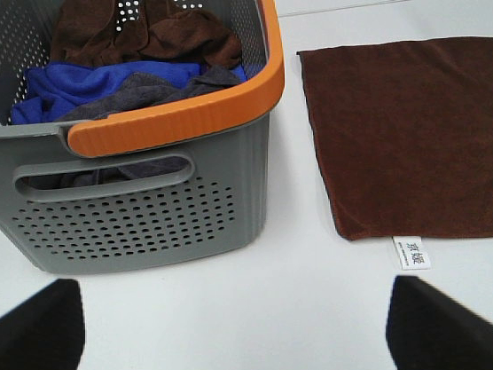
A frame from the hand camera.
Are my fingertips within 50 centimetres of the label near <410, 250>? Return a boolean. true
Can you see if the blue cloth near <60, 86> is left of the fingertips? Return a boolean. true
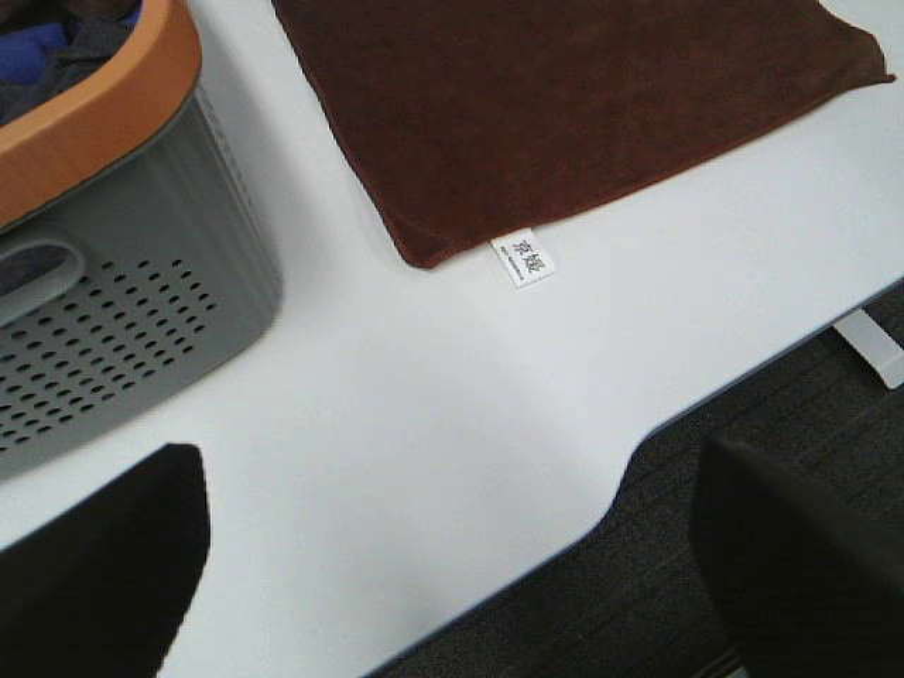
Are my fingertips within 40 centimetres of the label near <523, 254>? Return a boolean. true
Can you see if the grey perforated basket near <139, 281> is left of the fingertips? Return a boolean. true
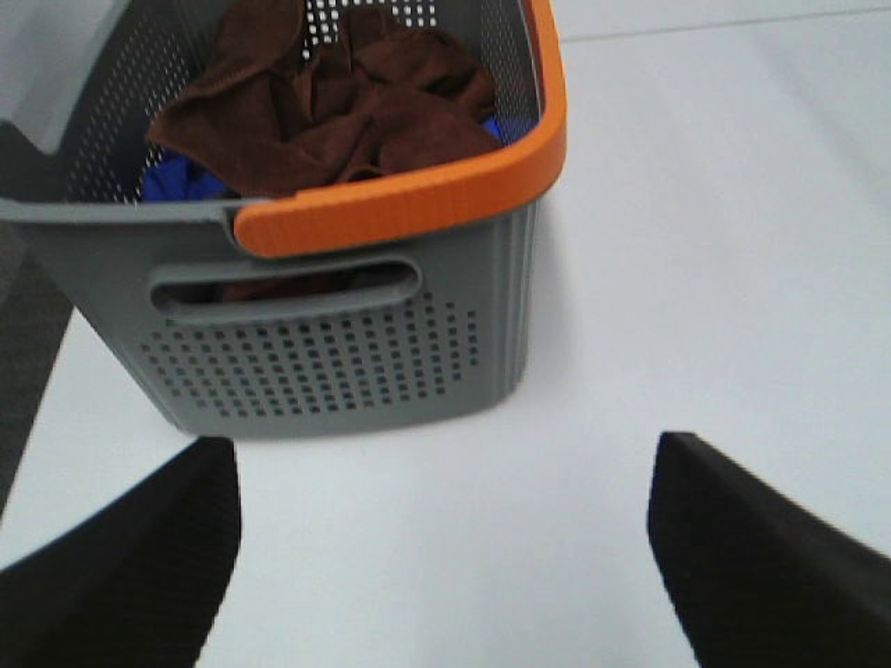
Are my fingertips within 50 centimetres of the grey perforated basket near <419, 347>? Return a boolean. true
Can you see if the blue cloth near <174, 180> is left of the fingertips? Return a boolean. true
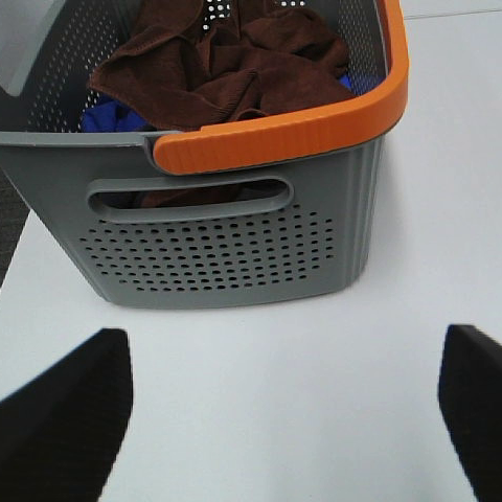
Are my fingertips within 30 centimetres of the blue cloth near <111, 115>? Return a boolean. false
